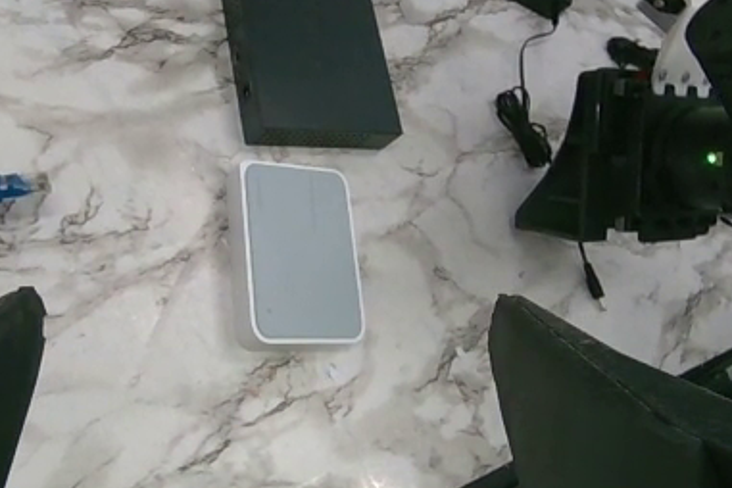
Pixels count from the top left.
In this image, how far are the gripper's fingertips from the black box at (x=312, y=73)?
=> 32.7 centimetres
